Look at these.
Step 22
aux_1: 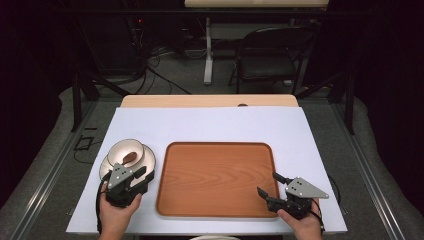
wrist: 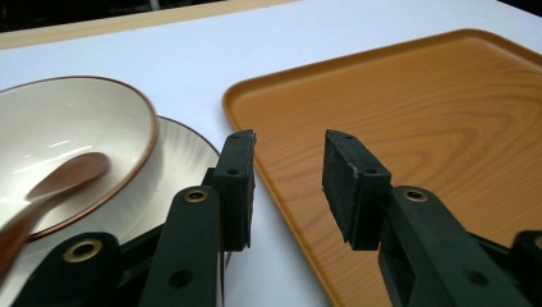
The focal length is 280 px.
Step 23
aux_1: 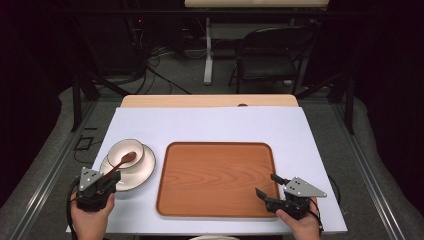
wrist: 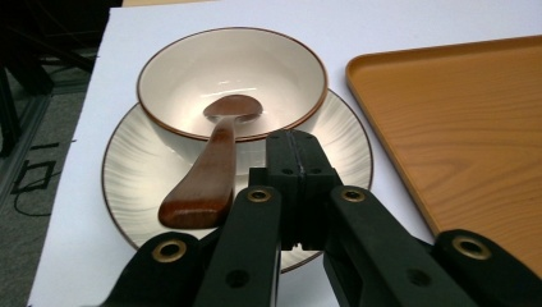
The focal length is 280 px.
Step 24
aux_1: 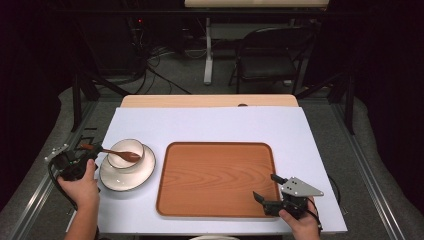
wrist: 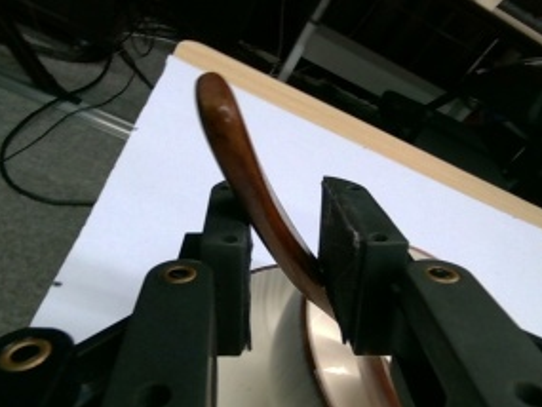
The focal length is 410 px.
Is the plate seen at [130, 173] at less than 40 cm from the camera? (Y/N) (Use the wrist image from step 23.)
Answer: Y
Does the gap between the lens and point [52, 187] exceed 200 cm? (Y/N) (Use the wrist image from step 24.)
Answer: N
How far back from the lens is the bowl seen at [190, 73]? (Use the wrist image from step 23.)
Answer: It's about 20.8 cm away.
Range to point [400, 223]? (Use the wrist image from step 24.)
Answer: Point [400, 223] sits about 32.8 cm away.
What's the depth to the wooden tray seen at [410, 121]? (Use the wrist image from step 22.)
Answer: I'd estimate 25.7 cm.
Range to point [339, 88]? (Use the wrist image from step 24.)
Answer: Depth: 218.6 cm.
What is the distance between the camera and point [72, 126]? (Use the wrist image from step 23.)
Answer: Depth: 113.9 cm.
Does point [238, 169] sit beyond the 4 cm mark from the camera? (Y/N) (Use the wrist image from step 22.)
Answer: Y
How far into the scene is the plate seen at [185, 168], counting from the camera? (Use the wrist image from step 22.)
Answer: Its depth is about 20.1 cm.
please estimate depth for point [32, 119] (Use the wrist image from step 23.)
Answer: Around 114.9 cm.
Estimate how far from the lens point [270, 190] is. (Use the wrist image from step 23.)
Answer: Roughly 7.7 cm.
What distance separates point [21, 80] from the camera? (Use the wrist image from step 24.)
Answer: Its depth is about 122.4 cm.
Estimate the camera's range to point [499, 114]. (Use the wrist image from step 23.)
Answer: It's 25.3 cm away.
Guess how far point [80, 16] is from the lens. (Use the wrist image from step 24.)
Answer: 136.1 cm from the camera.
